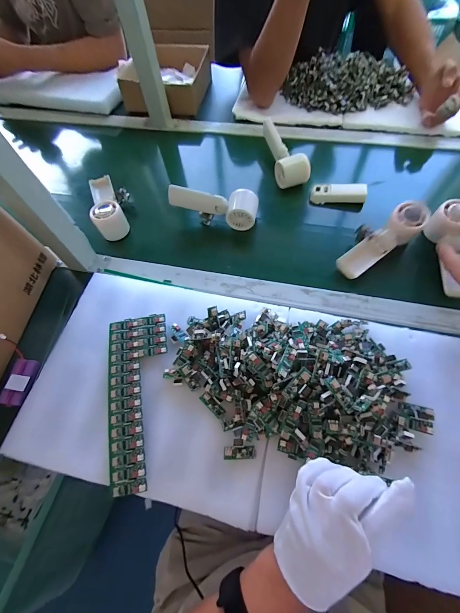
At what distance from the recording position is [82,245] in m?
0.484

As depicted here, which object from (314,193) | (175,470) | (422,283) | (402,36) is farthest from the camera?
(402,36)

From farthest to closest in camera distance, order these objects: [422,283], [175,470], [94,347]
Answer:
[422,283], [94,347], [175,470]

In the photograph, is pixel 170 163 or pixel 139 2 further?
pixel 170 163

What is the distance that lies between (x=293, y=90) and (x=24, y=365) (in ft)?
2.771

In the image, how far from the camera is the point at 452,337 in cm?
37.6

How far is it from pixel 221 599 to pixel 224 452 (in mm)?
129

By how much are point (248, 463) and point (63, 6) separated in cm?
118.1

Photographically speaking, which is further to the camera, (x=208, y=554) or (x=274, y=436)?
(x=208, y=554)

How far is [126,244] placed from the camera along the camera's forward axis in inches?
22.94

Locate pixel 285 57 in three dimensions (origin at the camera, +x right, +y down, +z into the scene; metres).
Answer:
(0.124, -0.557, 0.613)

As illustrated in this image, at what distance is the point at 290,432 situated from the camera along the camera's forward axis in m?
0.305

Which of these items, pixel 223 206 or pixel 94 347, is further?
pixel 223 206

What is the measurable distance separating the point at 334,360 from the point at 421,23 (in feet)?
2.868

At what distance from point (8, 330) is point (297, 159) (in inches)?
23.43

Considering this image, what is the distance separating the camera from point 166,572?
457 mm

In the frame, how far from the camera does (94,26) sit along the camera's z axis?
77.0cm

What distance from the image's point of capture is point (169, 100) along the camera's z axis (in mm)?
684

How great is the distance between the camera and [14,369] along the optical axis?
16.16 inches

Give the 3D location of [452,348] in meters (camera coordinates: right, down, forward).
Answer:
(0.301, 0.057, 0.370)

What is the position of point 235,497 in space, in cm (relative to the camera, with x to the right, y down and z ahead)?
(0.7, 21.9, 31.3)

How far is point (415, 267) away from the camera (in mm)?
508

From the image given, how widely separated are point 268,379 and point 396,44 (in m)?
0.945
